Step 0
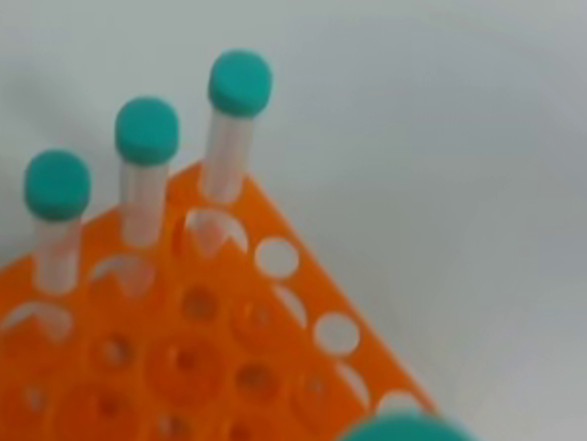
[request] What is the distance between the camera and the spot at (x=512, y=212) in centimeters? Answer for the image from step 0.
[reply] 52.1 centimeters
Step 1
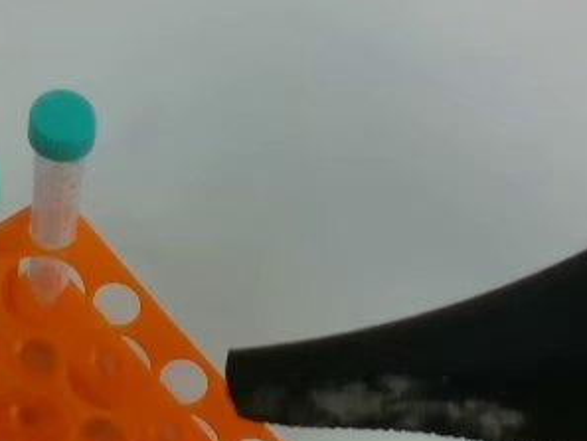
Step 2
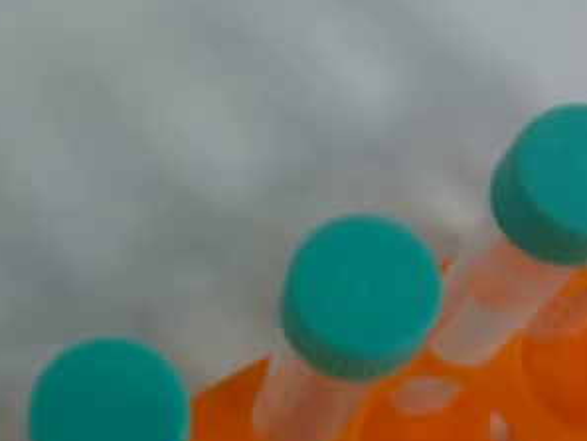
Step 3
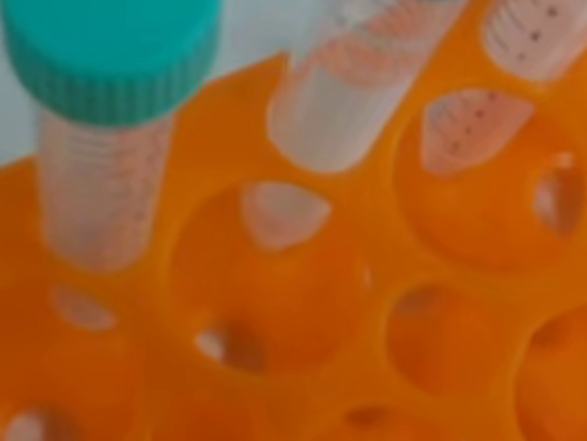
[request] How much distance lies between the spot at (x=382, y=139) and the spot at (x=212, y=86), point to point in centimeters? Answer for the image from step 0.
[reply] 14.9 centimeters
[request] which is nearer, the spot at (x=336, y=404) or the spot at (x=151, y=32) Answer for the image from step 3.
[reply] the spot at (x=151, y=32)
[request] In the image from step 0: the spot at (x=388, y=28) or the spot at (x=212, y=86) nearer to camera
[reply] the spot at (x=212, y=86)
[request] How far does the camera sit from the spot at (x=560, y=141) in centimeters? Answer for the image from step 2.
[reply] 17.6 centimeters
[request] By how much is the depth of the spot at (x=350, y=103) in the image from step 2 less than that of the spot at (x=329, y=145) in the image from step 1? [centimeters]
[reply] 23.4 centimeters
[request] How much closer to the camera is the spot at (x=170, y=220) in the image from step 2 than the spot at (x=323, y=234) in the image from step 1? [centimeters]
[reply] 22.6 centimeters
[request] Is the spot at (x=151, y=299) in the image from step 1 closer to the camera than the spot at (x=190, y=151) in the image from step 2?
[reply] no
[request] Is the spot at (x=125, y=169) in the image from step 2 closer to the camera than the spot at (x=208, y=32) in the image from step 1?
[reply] yes
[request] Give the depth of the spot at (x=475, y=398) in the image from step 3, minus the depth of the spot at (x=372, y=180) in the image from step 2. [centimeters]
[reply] -11.6 centimeters
